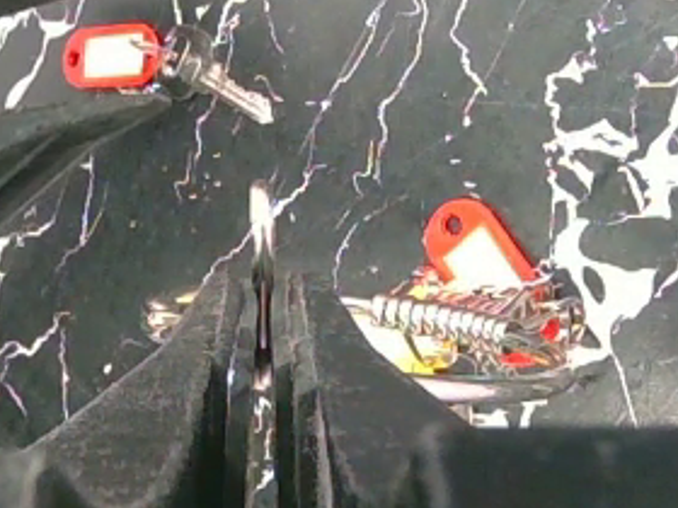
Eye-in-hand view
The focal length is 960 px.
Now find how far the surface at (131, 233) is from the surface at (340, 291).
About 8.8 centimeters apart.
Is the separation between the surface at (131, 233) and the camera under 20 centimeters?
no
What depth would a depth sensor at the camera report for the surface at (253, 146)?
30.5 centimeters from the camera.
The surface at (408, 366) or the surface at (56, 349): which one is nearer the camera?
the surface at (408, 366)
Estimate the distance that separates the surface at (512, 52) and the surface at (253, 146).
Somewhere around 9.1 centimeters.
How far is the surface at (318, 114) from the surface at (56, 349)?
Looks like 14.2 centimeters.
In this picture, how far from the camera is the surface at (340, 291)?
It's about 28.9 centimeters away.
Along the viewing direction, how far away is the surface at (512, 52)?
Estimated at 25.7 centimeters.
